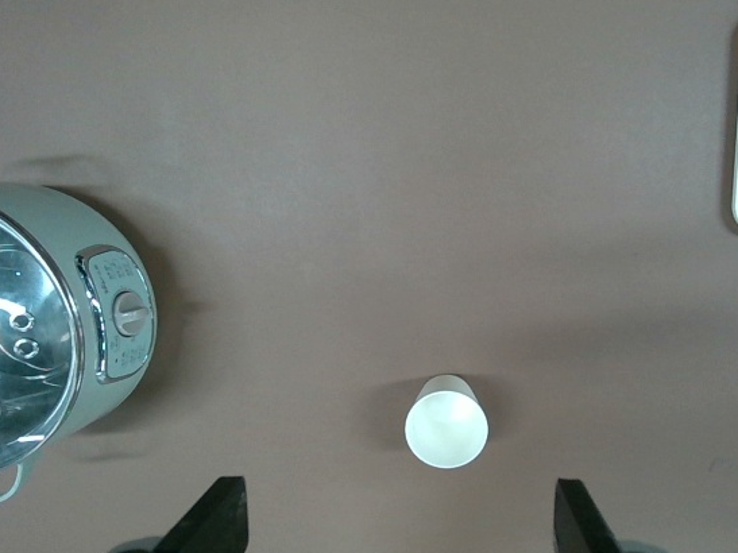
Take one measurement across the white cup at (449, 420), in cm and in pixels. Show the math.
True size ≈ 7.7 cm
Endpoints: (407, 443), (480, 404)
Size in the image = sqrt((480 - 407)^2 + (443 - 404)^2) = 83 px
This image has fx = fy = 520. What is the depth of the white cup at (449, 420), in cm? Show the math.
Distance from the camera = focal length * true size / size in the image = 520 * 7.7 / 83 = 48.2 cm
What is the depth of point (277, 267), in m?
0.54
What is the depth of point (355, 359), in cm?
55.8
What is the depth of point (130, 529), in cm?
59.1
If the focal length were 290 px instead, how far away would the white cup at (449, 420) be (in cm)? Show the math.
Distance from the camera = focal length * true size / size in the image = 290 * 7.7 / 83 = 26.9 cm
